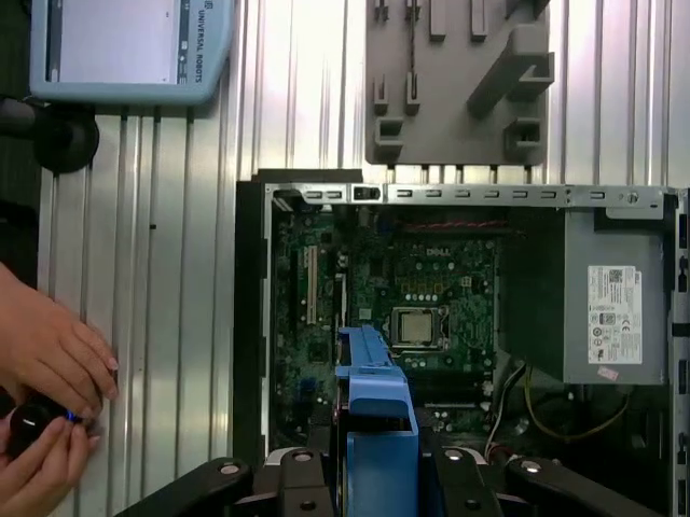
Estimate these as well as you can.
Question: Of the grey power supply box seen at (615, 291) and the spot at pixel (453, 63), is the latter farther from the camera?
A. Yes B. No
Answer: A

Question: Give the 3D distance separating the grey power supply box seen at (615, 291) and the motherboard seen at (387, 312).
A. 223 mm B. 379 mm
Answer: A

Question: Range to the spot at pixel (515, 170)?
A. 1065 mm B. 493 mm
Answer: B

Question: The motherboard seen at (387, 312) vs the spot at pixel (265, 226): is the first one nearer the camera?
A. No B. Yes
Answer: A

Question: Checking: how far is the spot at pixel (110, 213) from my camera right now?
A. 505 mm B. 268 mm
Answer: A

Question: How far from the camera would you say the spot at pixel (540, 203) is?
A. 228 mm B. 324 mm C. 459 mm
Answer: B

